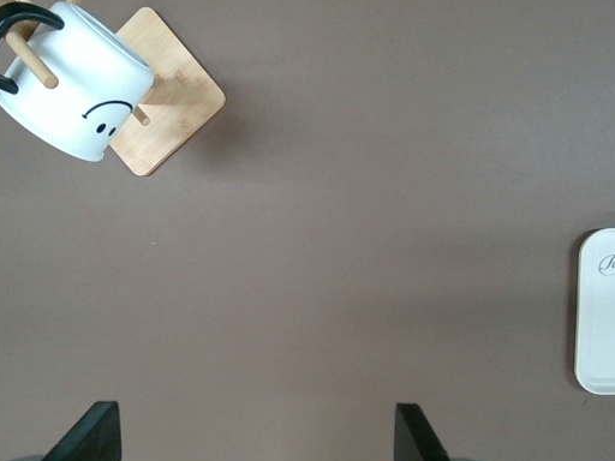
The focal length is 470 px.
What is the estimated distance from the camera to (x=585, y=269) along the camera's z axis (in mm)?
609

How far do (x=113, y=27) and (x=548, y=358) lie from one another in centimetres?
72.8

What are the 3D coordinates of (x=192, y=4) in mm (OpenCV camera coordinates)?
(-149, -293, 608)

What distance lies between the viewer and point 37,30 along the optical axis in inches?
12.87

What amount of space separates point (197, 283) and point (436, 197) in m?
0.342

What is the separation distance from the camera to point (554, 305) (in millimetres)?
620

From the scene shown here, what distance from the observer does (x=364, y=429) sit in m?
0.645

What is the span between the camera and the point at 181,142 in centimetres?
61.8

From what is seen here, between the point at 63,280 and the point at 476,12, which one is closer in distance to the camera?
the point at 476,12

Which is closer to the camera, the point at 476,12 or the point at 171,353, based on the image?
the point at 476,12

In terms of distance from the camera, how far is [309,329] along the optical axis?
637mm

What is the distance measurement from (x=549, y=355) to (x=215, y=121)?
54.4 cm

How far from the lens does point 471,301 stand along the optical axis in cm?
62.5

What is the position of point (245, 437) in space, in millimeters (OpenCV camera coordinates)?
(-89, 299, 652)

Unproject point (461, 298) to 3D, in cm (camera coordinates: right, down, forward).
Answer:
(20.5, 9.1, 62.5)

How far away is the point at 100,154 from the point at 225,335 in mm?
336

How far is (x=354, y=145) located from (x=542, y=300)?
1.051 feet

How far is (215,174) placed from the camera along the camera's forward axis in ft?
2.052

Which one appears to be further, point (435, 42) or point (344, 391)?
point (344, 391)

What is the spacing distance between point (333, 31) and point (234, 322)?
40.5 centimetres

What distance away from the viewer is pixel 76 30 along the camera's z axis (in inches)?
13.01
